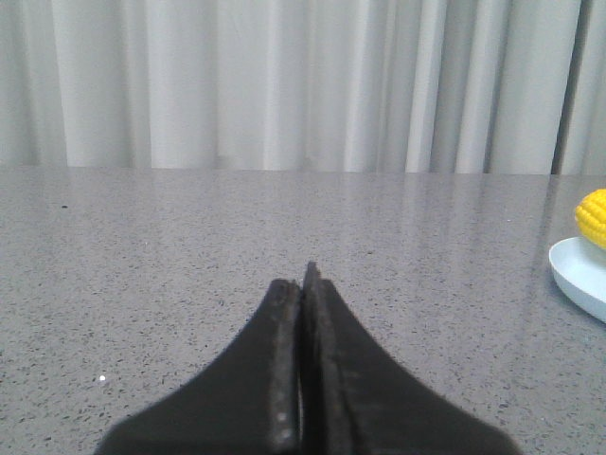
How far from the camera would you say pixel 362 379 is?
0.241 feet

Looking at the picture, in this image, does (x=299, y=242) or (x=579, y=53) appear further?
(x=579, y=53)

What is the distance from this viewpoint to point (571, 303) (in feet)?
1.157

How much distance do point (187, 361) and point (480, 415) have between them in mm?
164

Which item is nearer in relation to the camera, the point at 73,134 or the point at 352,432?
the point at 352,432

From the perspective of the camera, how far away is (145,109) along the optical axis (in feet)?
2.398

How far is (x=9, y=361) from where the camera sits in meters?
0.271

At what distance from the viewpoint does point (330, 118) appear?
2.475 feet

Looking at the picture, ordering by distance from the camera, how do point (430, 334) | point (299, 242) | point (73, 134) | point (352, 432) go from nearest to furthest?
point (352, 432) → point (430, 334) → point (299, 242) → point (73, 134)

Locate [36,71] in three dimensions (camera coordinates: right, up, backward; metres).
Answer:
(-0.409, 0.206, -0.717)

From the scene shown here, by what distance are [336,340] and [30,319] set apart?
300 mm

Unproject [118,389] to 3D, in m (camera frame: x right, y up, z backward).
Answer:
(-0.099, -0.098, -0.251)

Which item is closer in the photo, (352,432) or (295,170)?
(352,432)

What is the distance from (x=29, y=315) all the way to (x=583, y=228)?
0.448m

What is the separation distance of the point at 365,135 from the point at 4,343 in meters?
0.576

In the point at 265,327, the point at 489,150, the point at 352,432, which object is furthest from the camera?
the point at 489,150

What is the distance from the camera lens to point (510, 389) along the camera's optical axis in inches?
10.20

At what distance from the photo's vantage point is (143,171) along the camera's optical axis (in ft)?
2.404

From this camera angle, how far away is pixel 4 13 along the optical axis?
0.681m

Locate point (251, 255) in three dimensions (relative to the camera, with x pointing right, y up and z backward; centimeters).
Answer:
(-4.8, -4.5, -42.5)

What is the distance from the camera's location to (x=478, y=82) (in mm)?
737

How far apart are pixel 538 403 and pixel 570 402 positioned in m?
0.018

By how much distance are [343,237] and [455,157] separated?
39.6 centimetres
